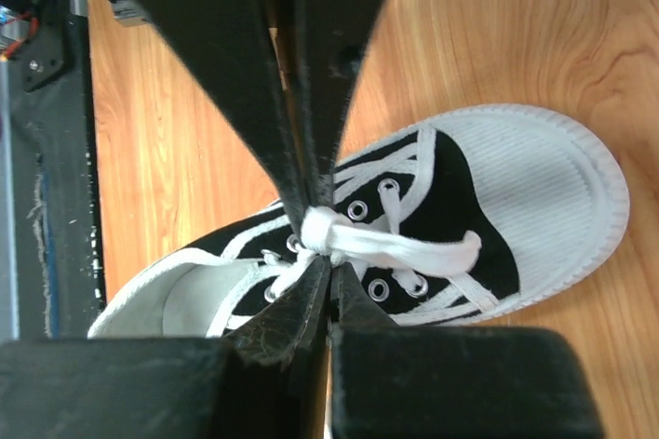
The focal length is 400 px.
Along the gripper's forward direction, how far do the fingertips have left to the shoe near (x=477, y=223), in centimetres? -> About 1.5 cm
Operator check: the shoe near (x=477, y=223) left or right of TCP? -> Right
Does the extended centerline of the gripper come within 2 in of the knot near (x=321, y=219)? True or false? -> True
